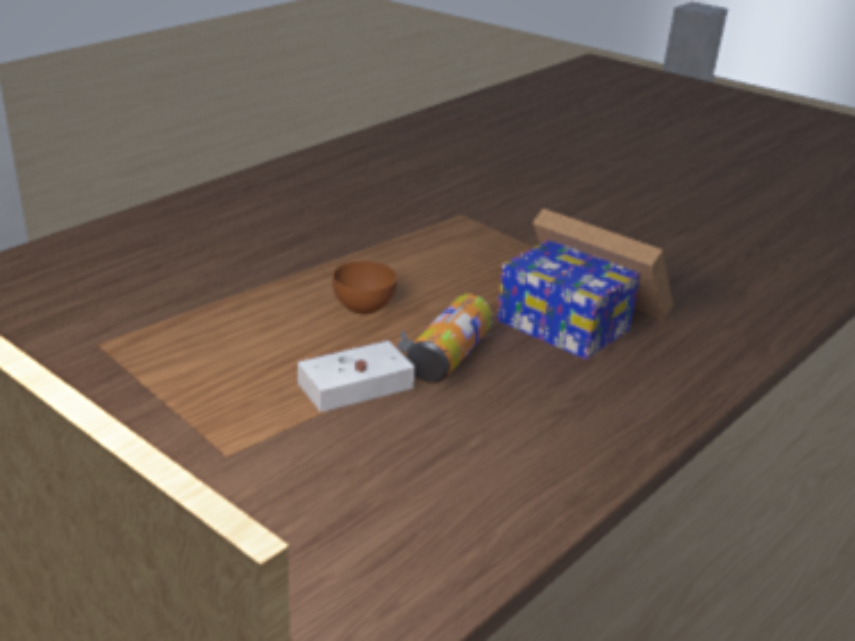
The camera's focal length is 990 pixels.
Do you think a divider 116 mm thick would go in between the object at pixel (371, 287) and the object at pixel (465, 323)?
No.
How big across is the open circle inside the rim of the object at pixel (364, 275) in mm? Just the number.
77
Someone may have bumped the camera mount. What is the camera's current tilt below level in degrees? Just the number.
30
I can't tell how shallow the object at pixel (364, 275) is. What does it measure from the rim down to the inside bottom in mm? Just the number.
42
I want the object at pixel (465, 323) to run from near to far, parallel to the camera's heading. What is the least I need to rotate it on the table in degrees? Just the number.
23
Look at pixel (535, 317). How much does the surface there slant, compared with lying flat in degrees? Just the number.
90
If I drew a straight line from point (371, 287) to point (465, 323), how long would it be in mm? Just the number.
187
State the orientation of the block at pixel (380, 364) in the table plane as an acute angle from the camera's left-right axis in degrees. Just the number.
29
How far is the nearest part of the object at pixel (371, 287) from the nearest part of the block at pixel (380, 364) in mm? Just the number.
93
